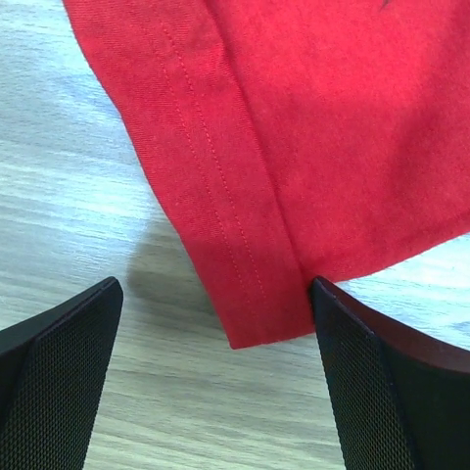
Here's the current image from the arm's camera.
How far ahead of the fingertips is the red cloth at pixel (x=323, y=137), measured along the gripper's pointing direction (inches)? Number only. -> 1.3
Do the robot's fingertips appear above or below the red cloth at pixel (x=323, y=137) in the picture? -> below
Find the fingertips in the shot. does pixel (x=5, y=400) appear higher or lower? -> lower
